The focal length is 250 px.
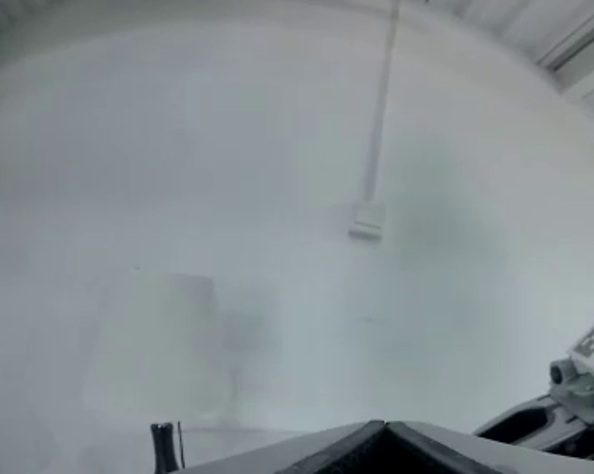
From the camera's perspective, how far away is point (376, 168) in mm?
716

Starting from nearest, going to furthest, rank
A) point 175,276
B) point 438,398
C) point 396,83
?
point 175,276 < point 438,398 < point 396,83

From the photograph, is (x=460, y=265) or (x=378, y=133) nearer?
(x=460, y=265)

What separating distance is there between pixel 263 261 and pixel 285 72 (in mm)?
620

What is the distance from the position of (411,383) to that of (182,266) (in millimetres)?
684

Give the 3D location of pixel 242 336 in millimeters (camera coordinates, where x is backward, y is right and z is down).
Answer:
(-610, -145, 239)

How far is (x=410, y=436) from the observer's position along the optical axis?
0.071 m

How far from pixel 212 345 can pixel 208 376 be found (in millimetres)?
42

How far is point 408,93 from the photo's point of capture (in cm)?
79.6

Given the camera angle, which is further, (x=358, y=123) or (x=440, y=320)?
(x=358, y=123)

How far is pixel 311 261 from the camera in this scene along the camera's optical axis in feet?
2.138

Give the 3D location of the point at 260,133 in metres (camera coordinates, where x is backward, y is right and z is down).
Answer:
(-0.751, -0.111, -0.294)

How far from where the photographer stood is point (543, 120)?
2.632 ft

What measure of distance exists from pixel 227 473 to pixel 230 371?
0.606 metres

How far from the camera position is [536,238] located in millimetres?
652

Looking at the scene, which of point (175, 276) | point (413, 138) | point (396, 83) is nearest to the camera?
point (175, 276)

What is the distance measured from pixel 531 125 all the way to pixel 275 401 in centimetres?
143.1

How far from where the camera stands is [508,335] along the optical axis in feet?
1.864

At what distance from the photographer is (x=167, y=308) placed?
298 mm

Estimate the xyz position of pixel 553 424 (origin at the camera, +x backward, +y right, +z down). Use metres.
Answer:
(-0.086, 0.181, 0.133)

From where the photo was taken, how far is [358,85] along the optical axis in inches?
31.49

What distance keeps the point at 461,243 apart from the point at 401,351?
379mm

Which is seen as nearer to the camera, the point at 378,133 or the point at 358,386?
the point at 358,386
